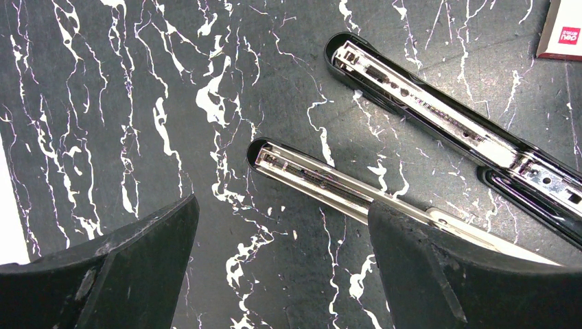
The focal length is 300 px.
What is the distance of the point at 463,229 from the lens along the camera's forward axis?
0.674 ft

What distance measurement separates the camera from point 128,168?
0.283 meters

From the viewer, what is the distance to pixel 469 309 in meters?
0.067

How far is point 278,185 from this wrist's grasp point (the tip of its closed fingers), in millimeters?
97

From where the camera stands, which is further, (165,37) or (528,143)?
(165,37)

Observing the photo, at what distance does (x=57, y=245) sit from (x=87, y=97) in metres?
0.164

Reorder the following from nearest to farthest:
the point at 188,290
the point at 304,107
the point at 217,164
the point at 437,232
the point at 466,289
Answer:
the point at 466,289 < the point at 437,232 < the point at 304,107 < the point at 217,164 < the point at 188,290

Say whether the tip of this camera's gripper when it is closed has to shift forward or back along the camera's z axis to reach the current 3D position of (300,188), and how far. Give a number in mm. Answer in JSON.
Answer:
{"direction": "forward", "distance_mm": 69}

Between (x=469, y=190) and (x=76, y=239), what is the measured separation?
0.369m

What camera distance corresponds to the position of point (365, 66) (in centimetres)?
19.5

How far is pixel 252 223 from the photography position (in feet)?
0.837

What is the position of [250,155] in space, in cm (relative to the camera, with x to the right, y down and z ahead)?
(-3.0, -1.0, 24.9)

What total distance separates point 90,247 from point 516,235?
0.250m

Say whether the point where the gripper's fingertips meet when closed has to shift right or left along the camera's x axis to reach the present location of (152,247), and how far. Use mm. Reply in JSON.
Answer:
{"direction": "left", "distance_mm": 42}

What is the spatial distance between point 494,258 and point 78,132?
34.5 cm

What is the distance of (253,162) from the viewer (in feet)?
0.815

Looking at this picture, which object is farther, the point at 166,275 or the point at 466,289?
the point at 166,275

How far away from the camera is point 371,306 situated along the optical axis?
0.774ft

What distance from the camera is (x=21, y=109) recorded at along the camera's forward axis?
12.20 inches

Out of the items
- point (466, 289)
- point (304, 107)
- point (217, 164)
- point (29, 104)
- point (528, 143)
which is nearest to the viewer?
point (466, 289)

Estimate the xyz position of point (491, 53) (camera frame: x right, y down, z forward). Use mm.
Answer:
(139, -77, 198)

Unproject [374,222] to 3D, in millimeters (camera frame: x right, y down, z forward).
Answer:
(42, 26, 139)

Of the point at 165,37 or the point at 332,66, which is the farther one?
the point at 165,37

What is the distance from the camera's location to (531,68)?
194 millimetres

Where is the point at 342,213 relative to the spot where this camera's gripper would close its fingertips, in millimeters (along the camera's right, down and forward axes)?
(47, 19, 85)

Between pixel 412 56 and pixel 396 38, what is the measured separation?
1.8 cm

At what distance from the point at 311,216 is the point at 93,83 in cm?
24.2
